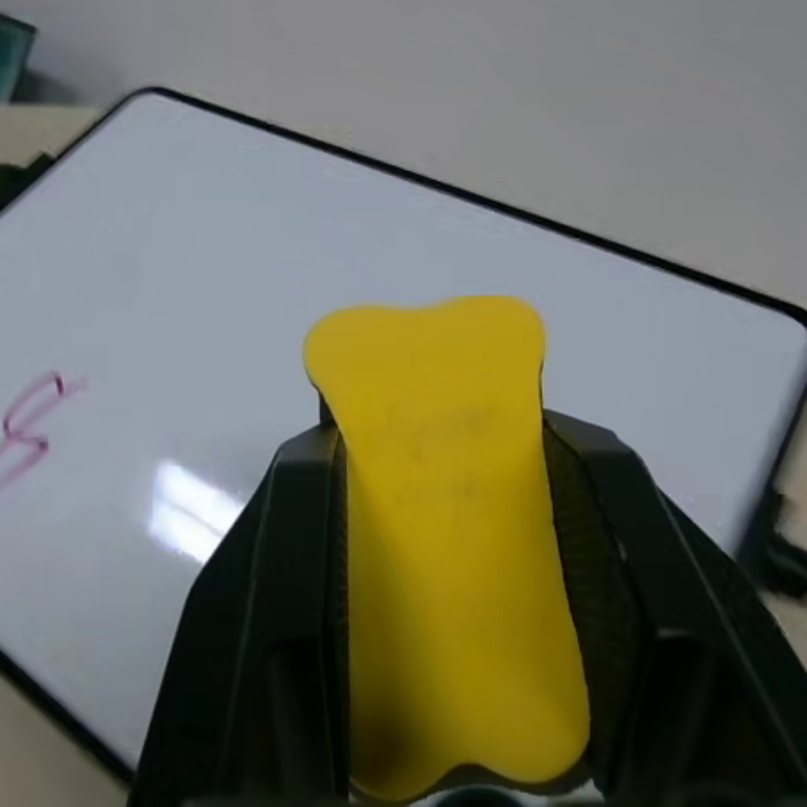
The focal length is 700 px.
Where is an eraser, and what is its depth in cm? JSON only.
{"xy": [450, 525], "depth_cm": 8.9}
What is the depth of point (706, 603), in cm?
6.3
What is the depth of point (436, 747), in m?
0.079
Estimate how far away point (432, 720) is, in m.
0.080
